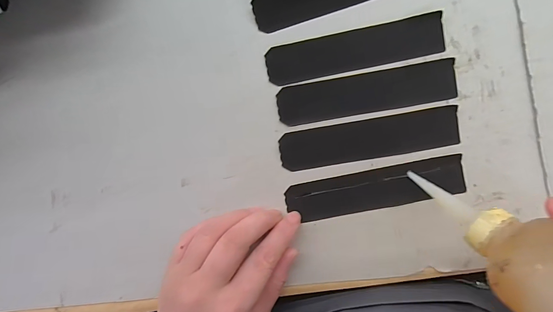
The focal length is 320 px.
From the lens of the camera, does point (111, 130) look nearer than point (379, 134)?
No

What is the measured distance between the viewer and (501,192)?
0.822 ft

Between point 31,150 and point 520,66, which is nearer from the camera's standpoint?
point 520,66

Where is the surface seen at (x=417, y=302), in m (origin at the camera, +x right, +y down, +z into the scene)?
(0.108, 0.112, 0.247)

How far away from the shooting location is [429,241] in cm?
25.5

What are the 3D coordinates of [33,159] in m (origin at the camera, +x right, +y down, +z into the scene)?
(-0.260, 0.004, 0.346)

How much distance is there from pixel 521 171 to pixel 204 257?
24.8 centimetres

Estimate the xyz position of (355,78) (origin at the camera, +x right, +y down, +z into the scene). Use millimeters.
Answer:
(65, -64, 266)

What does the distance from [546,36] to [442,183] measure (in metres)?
0.136

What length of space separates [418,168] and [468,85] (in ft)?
0.245

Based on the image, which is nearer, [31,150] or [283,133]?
[283,133]

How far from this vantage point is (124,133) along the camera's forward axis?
15.04 inches

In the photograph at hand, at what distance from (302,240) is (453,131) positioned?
0.148m

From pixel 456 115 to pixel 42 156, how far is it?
0.409m

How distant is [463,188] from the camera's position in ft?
0.831

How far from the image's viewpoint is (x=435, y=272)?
253 mm

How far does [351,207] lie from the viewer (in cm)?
26.4

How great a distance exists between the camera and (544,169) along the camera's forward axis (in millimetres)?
247

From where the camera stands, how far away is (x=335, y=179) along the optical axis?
0.264 meters

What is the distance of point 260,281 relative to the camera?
0.745 feet

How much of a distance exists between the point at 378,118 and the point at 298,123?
0.067 meters
